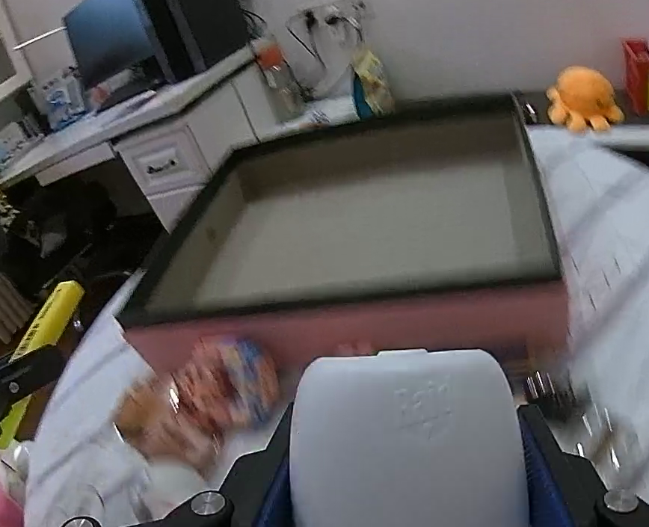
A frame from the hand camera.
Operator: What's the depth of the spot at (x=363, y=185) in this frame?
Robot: It's about 411 mm away.
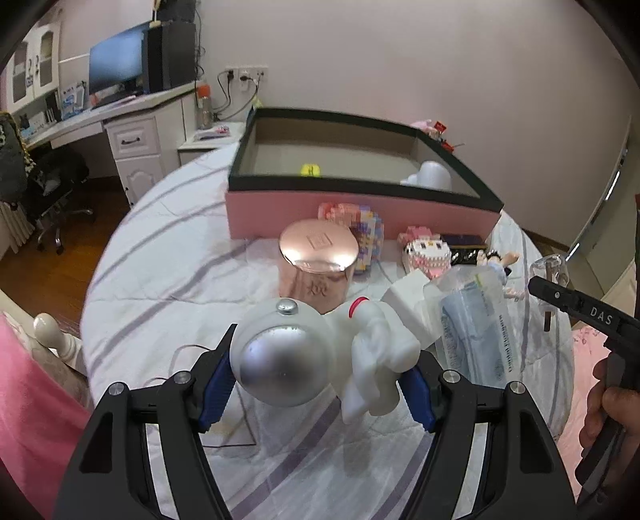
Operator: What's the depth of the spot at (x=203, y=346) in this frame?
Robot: It's about 130 mm away.
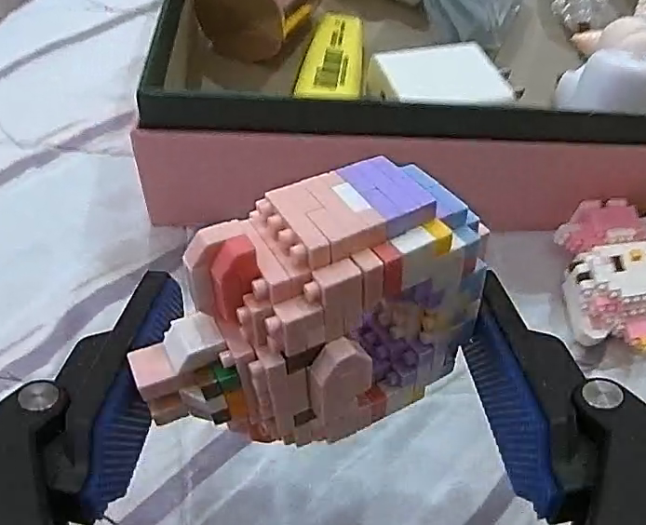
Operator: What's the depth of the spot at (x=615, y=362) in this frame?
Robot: It's about 179 mm away.
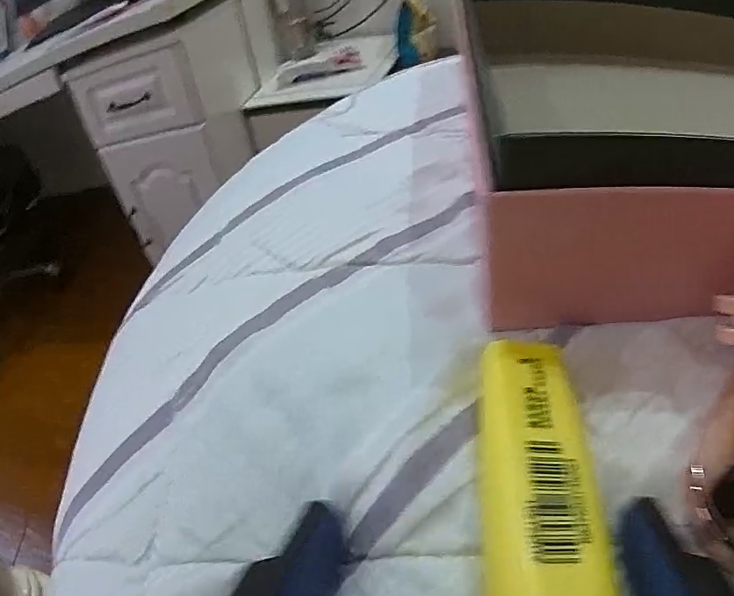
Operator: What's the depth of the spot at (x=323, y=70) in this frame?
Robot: It's about 1121 mm away.
